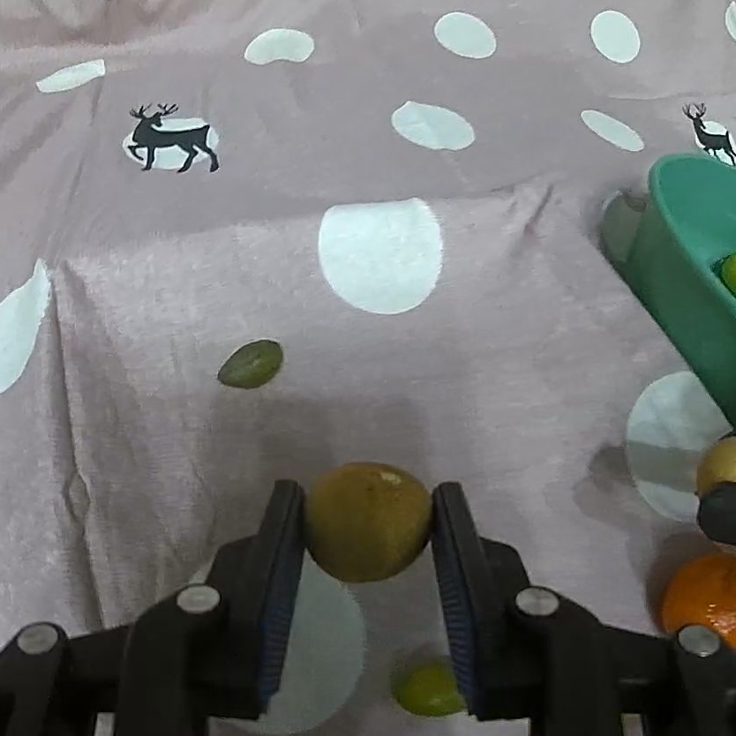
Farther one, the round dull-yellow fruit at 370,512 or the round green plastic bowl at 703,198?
round green plastic bowl
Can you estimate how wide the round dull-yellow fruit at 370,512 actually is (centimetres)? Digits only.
2.5
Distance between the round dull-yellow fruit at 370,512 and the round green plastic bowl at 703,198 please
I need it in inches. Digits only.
13.7
